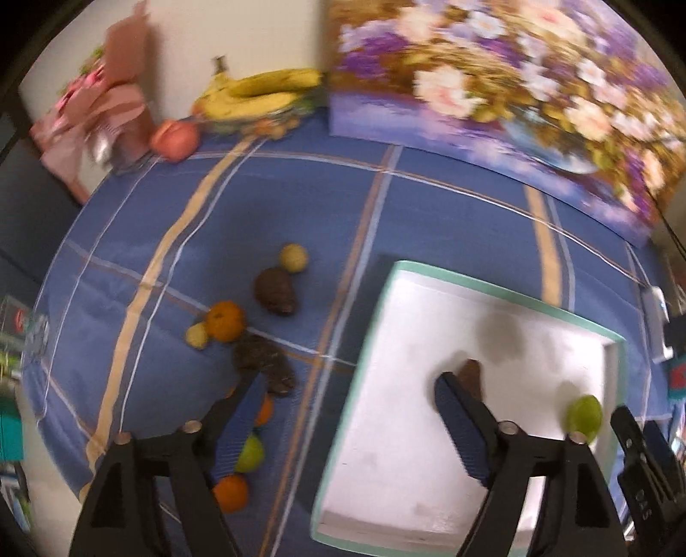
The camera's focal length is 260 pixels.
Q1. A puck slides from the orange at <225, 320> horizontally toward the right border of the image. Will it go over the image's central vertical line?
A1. yes

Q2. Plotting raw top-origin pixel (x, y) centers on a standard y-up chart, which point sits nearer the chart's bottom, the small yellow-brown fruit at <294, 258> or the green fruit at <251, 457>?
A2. the small yellow-brown fruit

